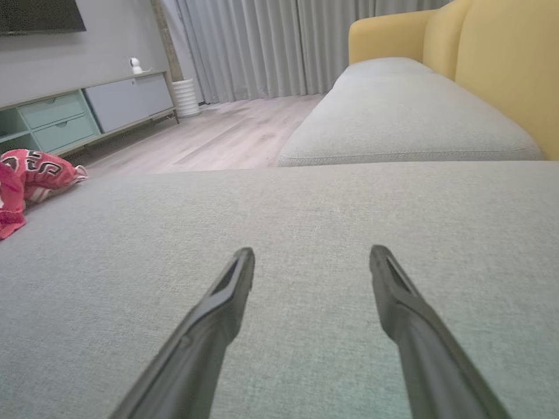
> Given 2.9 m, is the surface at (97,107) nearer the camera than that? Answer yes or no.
Yes.
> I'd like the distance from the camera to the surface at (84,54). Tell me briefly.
Maybe 2.56 m.
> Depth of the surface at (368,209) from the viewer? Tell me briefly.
Somewhere near 0.29 m.
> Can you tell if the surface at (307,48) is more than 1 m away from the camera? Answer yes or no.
Yes.
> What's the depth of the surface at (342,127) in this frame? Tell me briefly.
That's 0.68 m.
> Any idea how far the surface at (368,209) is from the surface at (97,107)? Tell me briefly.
It's about 2.52 m.
